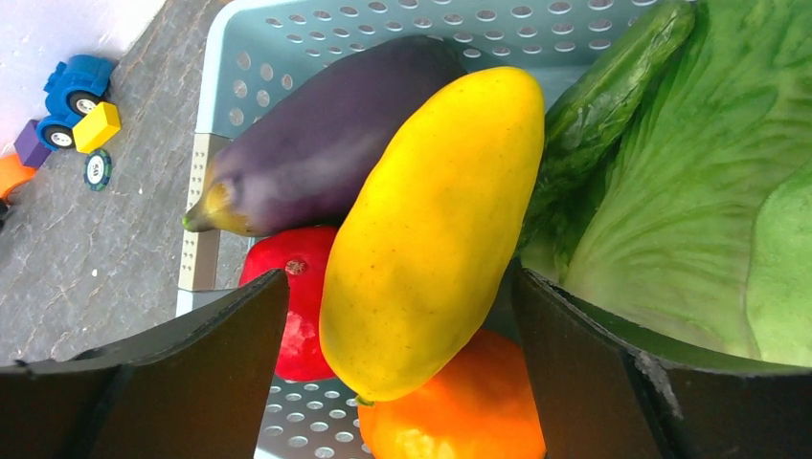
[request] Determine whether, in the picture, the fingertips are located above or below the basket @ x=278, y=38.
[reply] below
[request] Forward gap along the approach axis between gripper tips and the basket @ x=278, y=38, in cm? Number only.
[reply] 13.1
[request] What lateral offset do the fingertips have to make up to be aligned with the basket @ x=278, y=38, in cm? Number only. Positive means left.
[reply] 6.4
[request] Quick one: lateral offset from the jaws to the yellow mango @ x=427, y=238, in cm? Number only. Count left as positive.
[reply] -0.8
